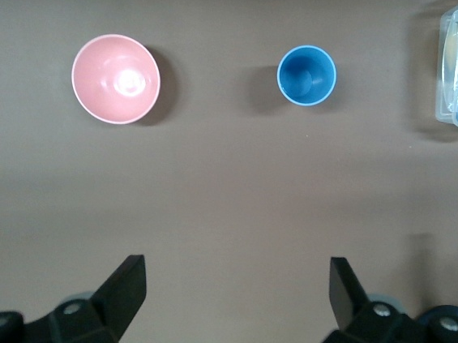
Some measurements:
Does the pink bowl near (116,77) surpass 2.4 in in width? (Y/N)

Y

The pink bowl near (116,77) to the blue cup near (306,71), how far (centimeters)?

About 31.9 cm.

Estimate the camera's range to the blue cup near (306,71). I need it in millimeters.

Close to 533 mm.

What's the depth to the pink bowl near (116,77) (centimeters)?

Looks like 51.9 cm.

